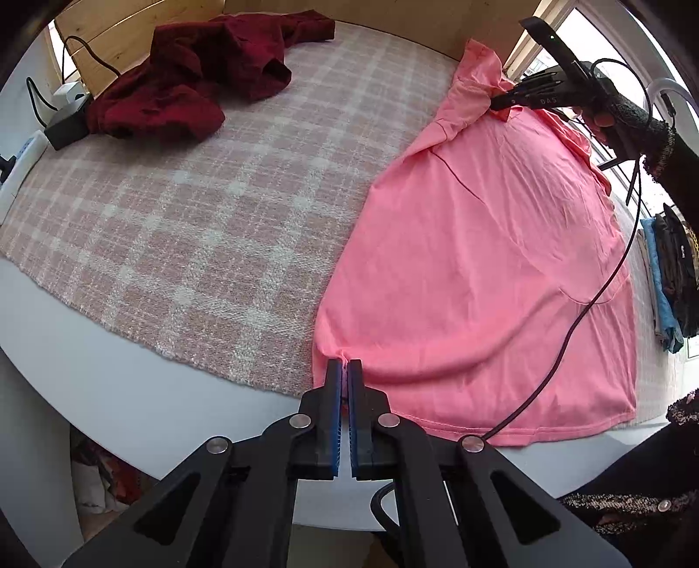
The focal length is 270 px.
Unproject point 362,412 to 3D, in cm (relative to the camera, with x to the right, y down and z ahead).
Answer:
(0.5, 3.9, 8.4)

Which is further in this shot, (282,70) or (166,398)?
(282,70)

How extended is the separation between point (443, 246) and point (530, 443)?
0.579ft

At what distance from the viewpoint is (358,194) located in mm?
181

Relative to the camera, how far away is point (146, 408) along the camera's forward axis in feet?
0.384

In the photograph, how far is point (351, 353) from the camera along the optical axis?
146mm

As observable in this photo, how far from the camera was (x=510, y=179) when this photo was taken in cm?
22.3

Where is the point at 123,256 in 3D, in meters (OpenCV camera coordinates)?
(-0.154, -0.026, 0.136)

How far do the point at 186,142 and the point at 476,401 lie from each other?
0.959ft

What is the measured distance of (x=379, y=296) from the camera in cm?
16.2

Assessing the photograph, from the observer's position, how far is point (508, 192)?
8.55 inches

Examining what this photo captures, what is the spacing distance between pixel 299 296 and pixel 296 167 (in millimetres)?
96

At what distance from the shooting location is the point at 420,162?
0.206m

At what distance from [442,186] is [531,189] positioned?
126mm

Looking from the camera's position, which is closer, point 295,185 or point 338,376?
point 338,376

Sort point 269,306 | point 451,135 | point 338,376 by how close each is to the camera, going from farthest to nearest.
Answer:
point 451,135, point 269,306, point 338,376

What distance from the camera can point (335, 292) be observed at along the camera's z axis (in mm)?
156
